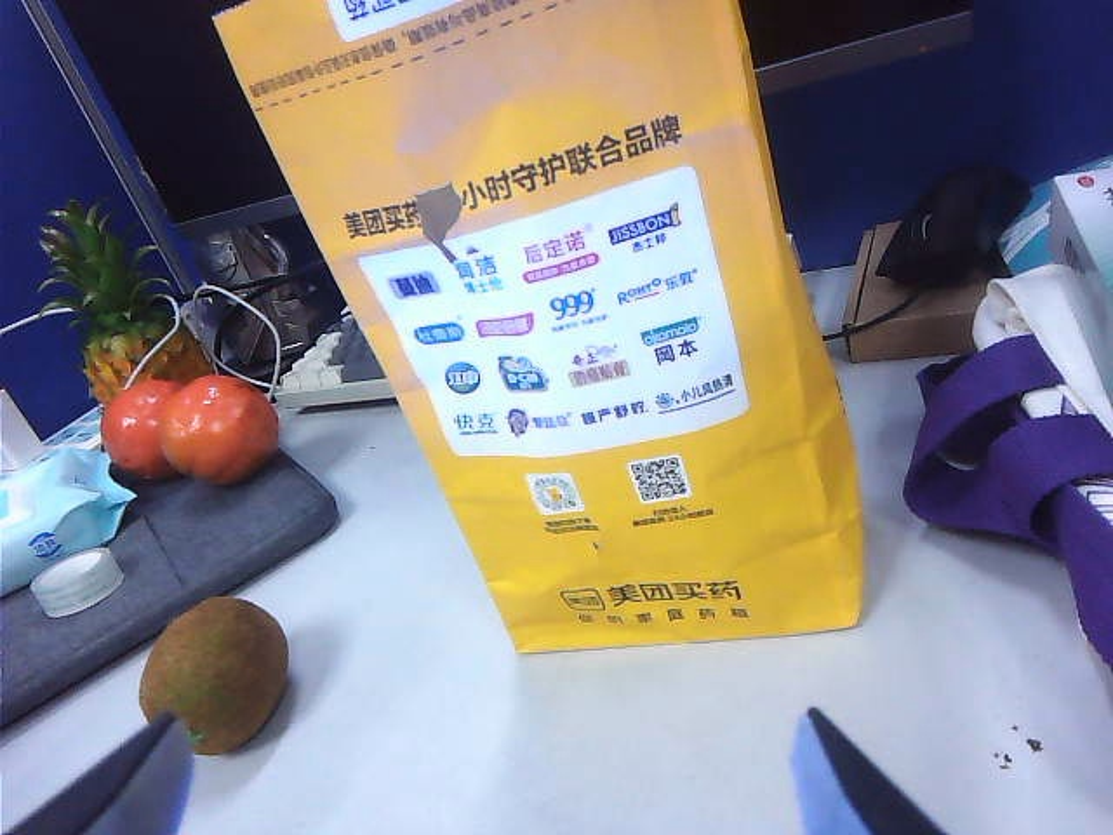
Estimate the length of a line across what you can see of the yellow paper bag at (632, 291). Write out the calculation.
Physical span ≈ 14.8 cm
Opposite edges: (379, 357), (788, 251)
Span in the image = √((788 - 379)² + (357 - 251)²) = 423 px
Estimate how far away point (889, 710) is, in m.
0.287
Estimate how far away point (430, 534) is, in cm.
48.2
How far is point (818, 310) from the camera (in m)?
0.593
